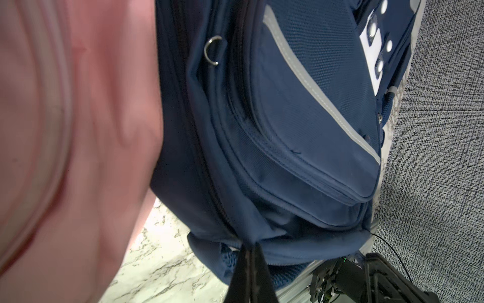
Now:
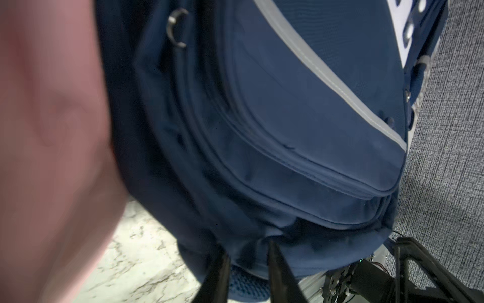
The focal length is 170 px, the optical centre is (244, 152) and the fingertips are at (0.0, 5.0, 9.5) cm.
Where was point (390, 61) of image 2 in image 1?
[365, 90]
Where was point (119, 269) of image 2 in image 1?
[143, 251]
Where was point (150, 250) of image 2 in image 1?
[169, 237]
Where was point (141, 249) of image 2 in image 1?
[162, 235]
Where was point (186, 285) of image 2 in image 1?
[195, 271]
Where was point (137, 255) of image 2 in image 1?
[158, 240]
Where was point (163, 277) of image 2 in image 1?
[177, 262]
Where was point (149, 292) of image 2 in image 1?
[164, 274]
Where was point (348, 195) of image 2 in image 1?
[336, 200]
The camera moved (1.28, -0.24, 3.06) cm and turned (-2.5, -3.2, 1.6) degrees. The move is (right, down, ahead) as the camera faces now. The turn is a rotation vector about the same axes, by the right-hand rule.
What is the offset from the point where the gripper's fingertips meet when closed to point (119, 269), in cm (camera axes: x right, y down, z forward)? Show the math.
In image 1: (143, 251)
Lens distortion: small
Corrected for the turn = (143, 251) rotated by (2.5, 3.2, -1.6) degrees = (160, 241)
Shift in x = 160 - 119 = 41 px
Pixels from centre = 160 - 244 = -84 px
Depth = (focal length · move right - pixels from centre · move ahead) / shift = (170 · 1.28 - (-84) · 3.06) / 41 = (217.6 - (-257.04)) / 41 = 474.64 / 41 = 11.6 cm
Right of the camera ≈ -8.6 cm
Down from the camera ≈ 7.5 cm
Offset = (right, down, depth) - fingertips = (-8.6, 7.5, 11.6) - (0.0, 5.0, 9.5) = (-8.6, 2.5, 2.1) cm
Would closing now pinch that exact spot? no
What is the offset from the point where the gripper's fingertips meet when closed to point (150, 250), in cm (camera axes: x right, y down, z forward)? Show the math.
In image 1: (169, 237)
Lens distortion: small
Corrected for the turn = (169, 237) rotated by (2.5, 3.2, -1.6) degrees = (184, 228)
Shift in x = 184 - 150 = 34 px
Pixels from centre = 184 - 244 = -60 px
Depth = (focal length · move right - pixels from centre · move ahead) / shift = (170 · 1.28 - (-60) · 3.06) / 34 = (217.6 - (-183.6)) / 34 = 401.2 / 34 = 11.8 cm
Right of the camera ≈ -6.5 cm
Down from the camera ≈ 6.4 cm
Offset = (right, down, depth) - fingertips = (-6.5, 6.4, 11.8) - (0.0, 5.0, 9.5) = (-6.5, 1.4, 2.3) cm
Would closing now pinch that exact spot? no
